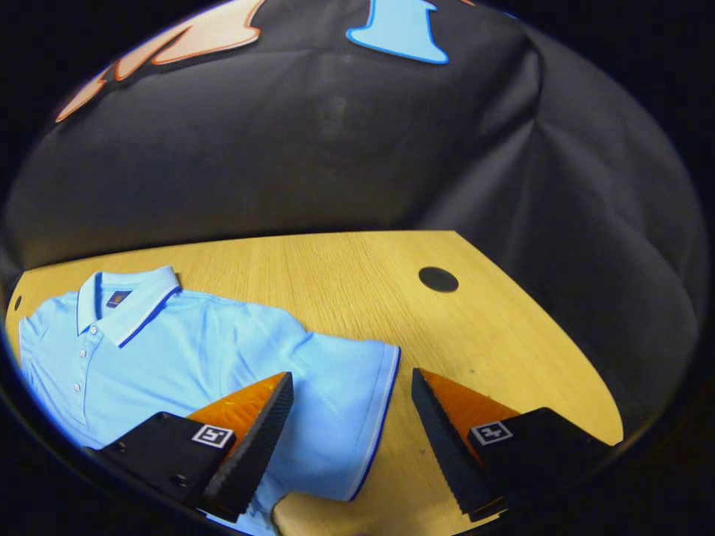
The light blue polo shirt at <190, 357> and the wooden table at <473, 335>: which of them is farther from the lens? The wooden table.
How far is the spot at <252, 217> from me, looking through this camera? 0.293 metres.
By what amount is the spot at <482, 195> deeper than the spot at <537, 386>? 0.298 metres.
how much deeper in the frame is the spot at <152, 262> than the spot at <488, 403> 0.138 metres.
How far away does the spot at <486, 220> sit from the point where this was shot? 0.494 metres.
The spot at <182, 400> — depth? 0.107 metres.
